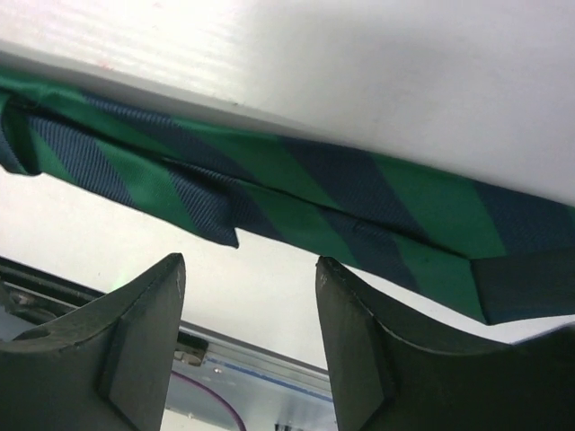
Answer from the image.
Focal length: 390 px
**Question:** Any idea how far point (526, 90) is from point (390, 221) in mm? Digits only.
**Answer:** 62

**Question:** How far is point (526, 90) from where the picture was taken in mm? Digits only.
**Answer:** 105

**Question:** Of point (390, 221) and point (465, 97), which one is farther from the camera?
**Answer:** point (390, 221)

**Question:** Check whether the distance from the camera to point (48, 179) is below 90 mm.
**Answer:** no

